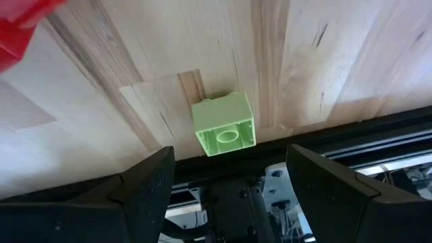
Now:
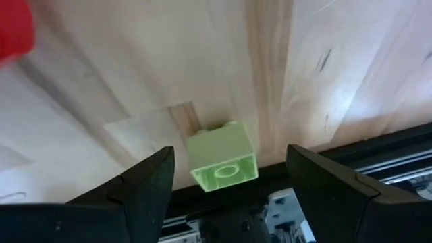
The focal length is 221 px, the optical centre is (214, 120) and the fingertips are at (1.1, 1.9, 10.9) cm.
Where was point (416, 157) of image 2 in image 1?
[407, 139]
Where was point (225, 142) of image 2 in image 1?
[227, 109]
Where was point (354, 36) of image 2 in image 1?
[348, 13]
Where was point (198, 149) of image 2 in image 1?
[202, 115]
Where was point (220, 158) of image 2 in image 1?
[222, 121]
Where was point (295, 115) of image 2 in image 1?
[292, 91]
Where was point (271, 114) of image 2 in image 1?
[270, 87]
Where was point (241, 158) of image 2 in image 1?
[241, 123]
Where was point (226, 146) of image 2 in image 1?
[228, 113]
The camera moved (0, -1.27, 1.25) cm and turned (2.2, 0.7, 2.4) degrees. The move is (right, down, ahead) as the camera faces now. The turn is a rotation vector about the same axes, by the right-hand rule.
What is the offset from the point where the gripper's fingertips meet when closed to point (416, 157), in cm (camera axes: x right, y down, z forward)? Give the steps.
Match in image 1: (407, 139)
Lens distortion: small
With the camera's turn undone = (407, 139) rotated by (-2.2, -0.7, -2.4) degrees = (404, 139)
Parallax in y = 139 - 157 = -18 px
Pixels from centre = 139 - 120 = 19 px
Depth = (focal length * move down - pixels from centre * move ahead) / parallax = (221 * (-1.27) - 19 * 1.25) / (-18) = (-280.67 - 23.75) / (-18) = -304.42 / (-18) = 16.9 cm
Right of the camera: about 15.7 cm
Down from the camera: about 2.9 cm
From the fingertips = (right, down, depth) - fingertips = (15.7, 2.9, 16.9) - (1.1, 1.9, 10.9) = (14.6, 1.0, 6.0) cm
Between the fingers? no
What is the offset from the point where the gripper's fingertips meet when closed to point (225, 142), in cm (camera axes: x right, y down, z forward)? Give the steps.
Match in image 1: (227, 109)
Lens distortion: small
With the camera's turn undone = (227, 109) rotated by (-2.2, -0.7, -2.4) degrees = (224, 117)
Parallax in y = 117 - 142 = -25 px
Pixels from centre = 117 - 120 = -3 px
Depth = (focal length * move down - pixels from centre * move ahead) / parallax = (221 * (-1.27) - (-3) * 1.25) / (-25) = (-280.67 - (-3.75)) / (-25) = -276.92 / (-25) = 11.1 cm
Right of the camera = (x - centre x) * depth / focal length = (225 - 214) * 11.1 / 221 = 0.6 cm
Down from the camera = (y - centre y) * depth / focal length = (142 - 120) * 11.1 / 221 = 1.1 cm
From the fingertips = (right, down, depth) - fingertips = (0.6, 1.1, 11.1) - (1.1, 1.9, 10.9) = (-0.5, -0.8, 0.2) cm
Between the fingers? yes
